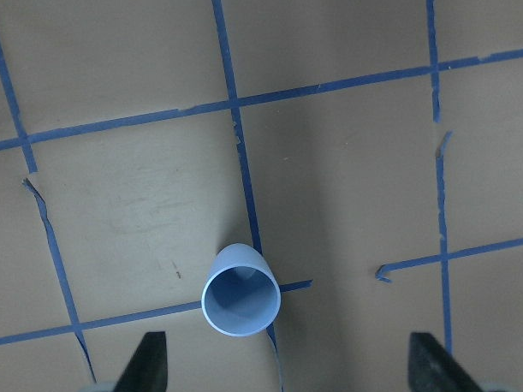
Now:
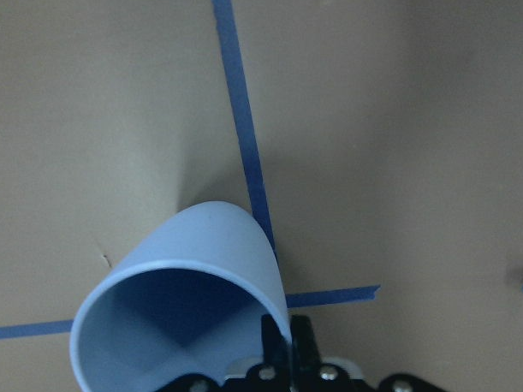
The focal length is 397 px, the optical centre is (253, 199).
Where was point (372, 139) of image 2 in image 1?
[305, 212]
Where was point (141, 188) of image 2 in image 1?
[200, 238]
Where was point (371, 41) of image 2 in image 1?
[302, 173]
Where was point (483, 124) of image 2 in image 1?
[349, 205]
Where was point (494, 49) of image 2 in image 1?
[350, 176]
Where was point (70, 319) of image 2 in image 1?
[154, 310]
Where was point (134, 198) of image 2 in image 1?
[196, 243]
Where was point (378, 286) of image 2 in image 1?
[312, 280]
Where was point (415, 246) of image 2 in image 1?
[327, 259]
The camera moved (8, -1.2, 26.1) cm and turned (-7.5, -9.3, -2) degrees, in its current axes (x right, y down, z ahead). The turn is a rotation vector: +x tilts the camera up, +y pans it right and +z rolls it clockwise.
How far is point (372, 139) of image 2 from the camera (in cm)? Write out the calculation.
In image 1: (305, 212)
Lens distortion: small
Without the rotation = (305, 212) rotated by (7.5, 9.3, 2) degrees = (373, 162)
Shift in y = 162 - 139 = 23 px
Pixels from centre = 162 - 199 = -37 px
Depth = (focal length * move down - pixels from centre * move ahead) / shift = (397 * (-1.2) - (-37) * 26.1) / 23 = (-476.4 - (-965.7)) / 23 = 489.3 / 23 = 21.3 cm
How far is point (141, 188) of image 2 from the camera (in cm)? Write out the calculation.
In image 1: (200, 238)
Lens distortion: small
Without the rotation = (200, 238) rotated by (7.5, 9.3, 2) degrees = (265, 185)
Shift in x = 265 - 141 = 124 px
Pixels from centre = 265 - 253 = 12 px
Depth = (focal length * move right - pixels from centre * move ahead) / shift = (397 * 8 - 12 * 26.1) / 124 = (3176 - 313.2) / 124 = 2862.8 / 124 = 23.1 cm
